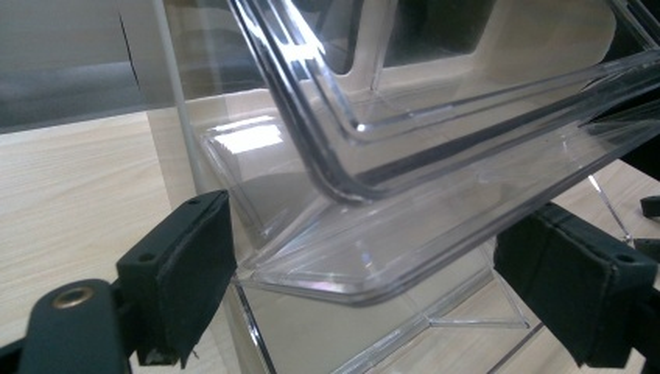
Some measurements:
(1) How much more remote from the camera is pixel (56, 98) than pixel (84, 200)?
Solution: Approx. 107.4 cm.
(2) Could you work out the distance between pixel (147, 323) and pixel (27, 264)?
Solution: Approx. 25.5 cm.
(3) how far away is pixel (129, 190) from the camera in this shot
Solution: Approx. 30.4 cm.
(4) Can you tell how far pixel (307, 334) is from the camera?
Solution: Approx. 23.2 cm.
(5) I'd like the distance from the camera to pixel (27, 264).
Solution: Approx. 24.1 cm.
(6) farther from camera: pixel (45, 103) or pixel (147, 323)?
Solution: Pixel (45, 103).
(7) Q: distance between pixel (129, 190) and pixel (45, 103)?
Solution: Approx. 144.9 cm.
